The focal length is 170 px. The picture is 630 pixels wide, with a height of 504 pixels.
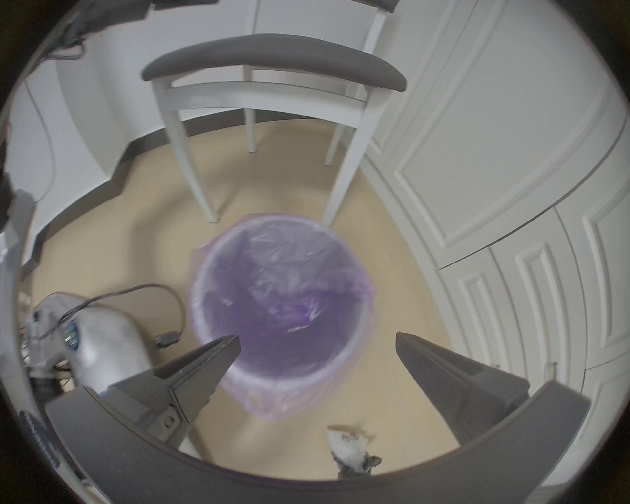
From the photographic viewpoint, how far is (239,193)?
21.26 inches

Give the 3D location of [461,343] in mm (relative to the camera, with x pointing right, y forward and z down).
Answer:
(485, 411, 299)

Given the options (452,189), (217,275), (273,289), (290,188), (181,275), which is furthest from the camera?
(290,188)

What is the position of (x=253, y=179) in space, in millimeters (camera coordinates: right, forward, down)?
(-222, 574, -266)

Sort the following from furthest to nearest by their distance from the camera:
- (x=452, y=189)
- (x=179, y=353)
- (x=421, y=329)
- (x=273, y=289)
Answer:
1. (x=421, y=329)
2. (x=452, y=189)
3. (x=179, y=353)
4. (x=273, y=289)

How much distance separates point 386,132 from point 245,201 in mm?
543

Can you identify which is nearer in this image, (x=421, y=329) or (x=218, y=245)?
(x=218, y=245)

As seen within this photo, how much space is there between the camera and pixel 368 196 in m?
0.64

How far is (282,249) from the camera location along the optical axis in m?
0.25

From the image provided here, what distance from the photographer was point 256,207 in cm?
52.8

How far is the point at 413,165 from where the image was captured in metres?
0.45

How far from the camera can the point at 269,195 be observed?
0.56m

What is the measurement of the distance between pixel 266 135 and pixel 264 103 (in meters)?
0.66

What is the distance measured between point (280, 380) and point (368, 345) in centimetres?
33.4

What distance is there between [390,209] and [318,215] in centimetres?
28.7

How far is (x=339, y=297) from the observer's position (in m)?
0.25

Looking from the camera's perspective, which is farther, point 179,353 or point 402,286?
point 402,286

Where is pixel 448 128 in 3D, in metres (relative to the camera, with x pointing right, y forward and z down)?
(0.339, 0.298, -0.312)

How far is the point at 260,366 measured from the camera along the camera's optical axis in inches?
6.88

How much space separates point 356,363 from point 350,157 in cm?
46.7

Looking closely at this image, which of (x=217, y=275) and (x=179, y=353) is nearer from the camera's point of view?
(x=217, y=275)

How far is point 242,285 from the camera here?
24.1cm

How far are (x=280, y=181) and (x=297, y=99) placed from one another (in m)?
0.43
